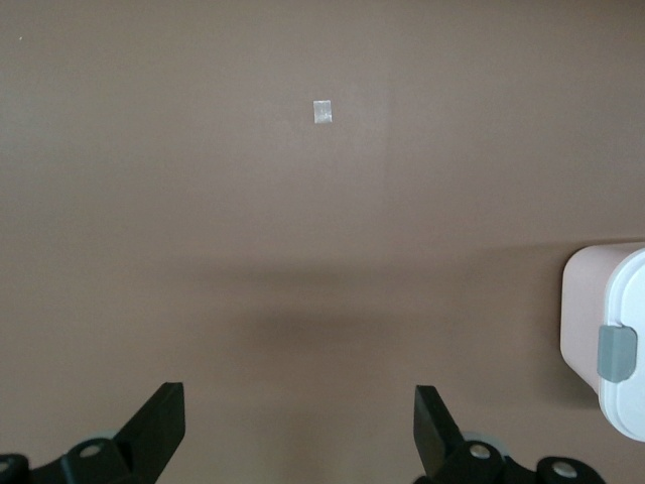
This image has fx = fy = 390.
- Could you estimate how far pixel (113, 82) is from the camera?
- Maybe 522 mm.
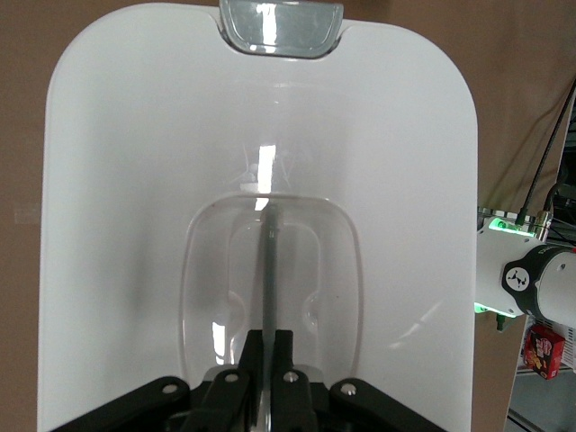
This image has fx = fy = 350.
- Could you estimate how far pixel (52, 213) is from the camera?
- Maybe 163 mm.
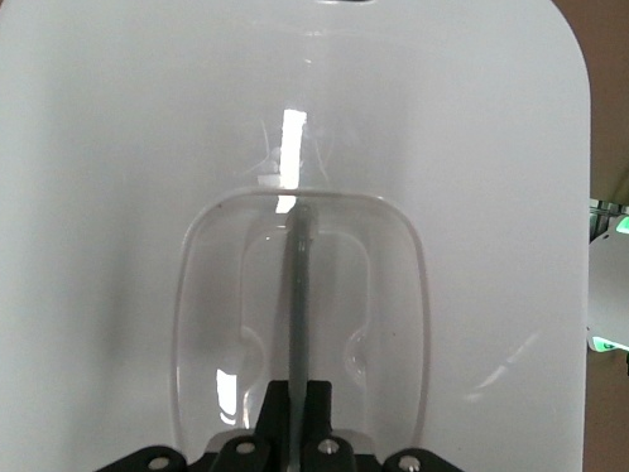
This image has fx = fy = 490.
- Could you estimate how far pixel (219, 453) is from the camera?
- Maybe 118 mm.
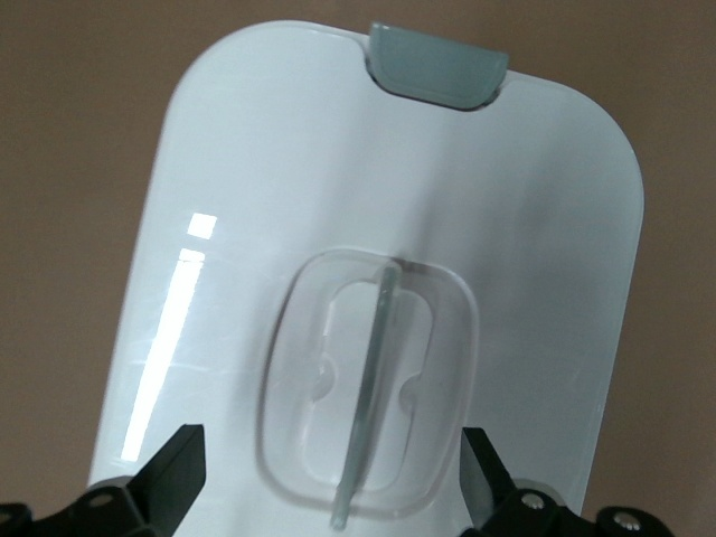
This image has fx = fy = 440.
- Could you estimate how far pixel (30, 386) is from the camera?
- Maybe 335 mm.
